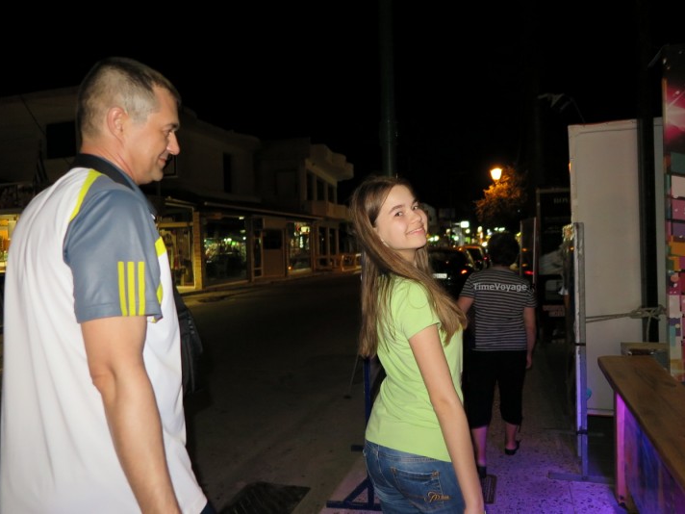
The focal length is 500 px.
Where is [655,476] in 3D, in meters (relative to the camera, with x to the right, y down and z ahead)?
(1.64, 1.15, 2.67)

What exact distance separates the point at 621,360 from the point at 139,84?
371cm

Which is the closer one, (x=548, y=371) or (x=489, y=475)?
(x=489, y=475)

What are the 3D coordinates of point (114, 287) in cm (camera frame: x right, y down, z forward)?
(-53, 7, 117)

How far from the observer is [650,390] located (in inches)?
119

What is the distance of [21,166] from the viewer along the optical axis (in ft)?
66.9

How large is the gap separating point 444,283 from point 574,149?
303 inches

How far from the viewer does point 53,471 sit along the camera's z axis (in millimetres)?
1265

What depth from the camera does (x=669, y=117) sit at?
147 inches

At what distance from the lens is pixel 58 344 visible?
1.26m

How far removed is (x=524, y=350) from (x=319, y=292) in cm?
1542

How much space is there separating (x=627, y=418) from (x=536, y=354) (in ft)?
18.1

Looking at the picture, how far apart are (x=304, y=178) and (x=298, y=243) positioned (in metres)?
4.02

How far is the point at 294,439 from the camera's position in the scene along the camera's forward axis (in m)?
5.24

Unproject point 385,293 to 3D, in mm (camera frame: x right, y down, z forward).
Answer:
(161, 136, 1906)

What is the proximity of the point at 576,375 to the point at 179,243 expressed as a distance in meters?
19.1

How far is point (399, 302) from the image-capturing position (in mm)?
1808

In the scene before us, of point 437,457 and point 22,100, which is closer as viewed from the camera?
point 437,457

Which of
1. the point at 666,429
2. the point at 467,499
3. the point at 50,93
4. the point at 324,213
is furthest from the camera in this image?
the point at 324,213

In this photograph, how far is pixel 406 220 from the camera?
2.02m

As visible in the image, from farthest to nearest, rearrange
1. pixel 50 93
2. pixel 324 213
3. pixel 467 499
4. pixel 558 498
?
pixel 324 213 → pixel 50 93 → pixel 558 498 → pixel 467 499

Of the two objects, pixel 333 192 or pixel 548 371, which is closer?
pixel 548 371

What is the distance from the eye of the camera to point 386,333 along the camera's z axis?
1.93 metres
